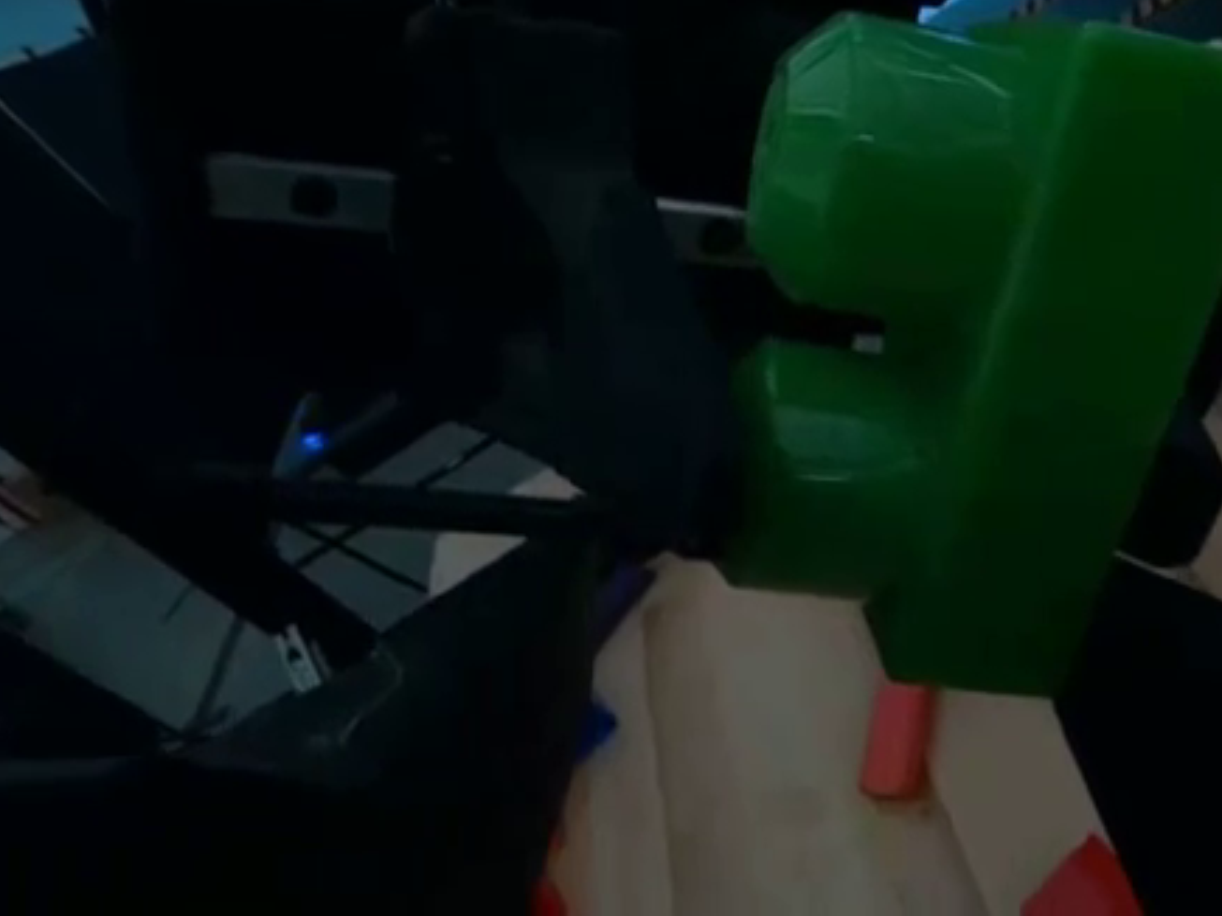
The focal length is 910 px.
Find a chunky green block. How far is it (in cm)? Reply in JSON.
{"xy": [1012, 169], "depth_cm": 7.5}
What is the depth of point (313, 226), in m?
0.137
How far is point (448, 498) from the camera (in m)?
0.584
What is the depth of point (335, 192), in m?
0.134
